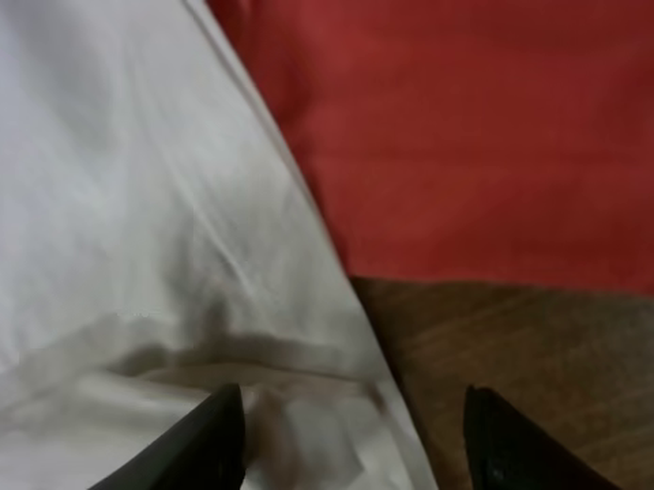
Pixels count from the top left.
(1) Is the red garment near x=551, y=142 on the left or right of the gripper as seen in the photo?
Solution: right
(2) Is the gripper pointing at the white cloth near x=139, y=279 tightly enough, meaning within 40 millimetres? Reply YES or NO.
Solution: NO
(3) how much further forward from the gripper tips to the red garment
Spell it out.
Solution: thirty-five millimetres
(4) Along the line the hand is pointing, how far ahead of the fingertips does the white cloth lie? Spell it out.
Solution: forty millimetres
